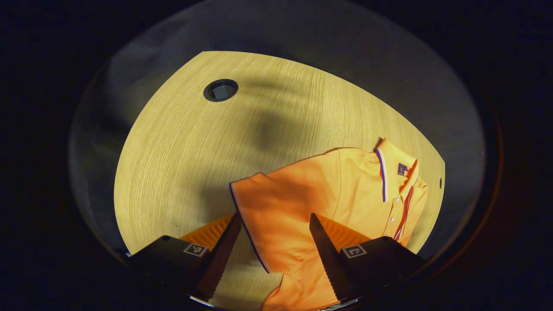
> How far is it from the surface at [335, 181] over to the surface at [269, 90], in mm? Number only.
184
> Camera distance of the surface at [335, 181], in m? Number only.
0.173
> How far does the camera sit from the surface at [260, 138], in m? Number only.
0.176
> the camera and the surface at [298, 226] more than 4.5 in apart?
Yes
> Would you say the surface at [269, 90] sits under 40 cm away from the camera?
Yes
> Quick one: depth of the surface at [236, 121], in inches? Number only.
6.9
